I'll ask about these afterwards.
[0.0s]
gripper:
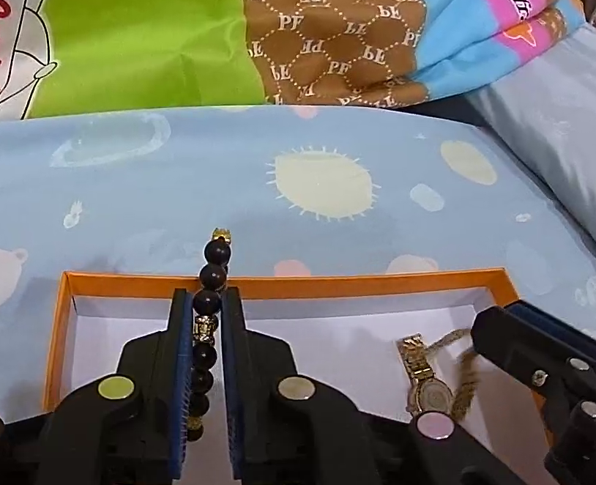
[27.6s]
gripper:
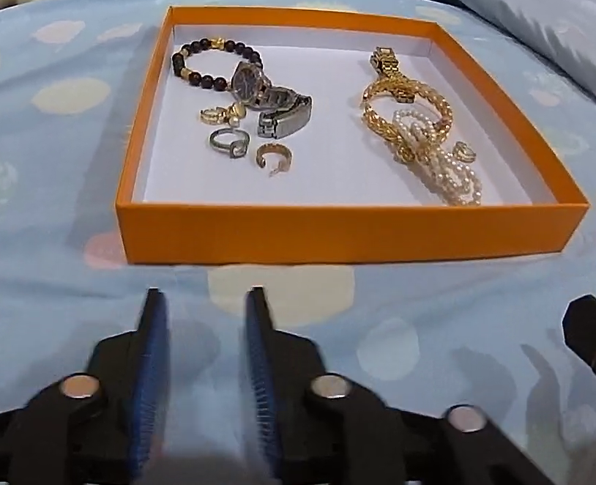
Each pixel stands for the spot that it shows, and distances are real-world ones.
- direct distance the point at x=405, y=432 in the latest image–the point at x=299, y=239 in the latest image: 10 cm
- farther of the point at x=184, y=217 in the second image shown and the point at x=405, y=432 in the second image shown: The point at x=184, y=217 in the second image shown
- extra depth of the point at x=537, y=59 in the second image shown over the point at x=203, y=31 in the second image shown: 9 cm
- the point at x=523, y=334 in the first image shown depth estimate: 14 cm
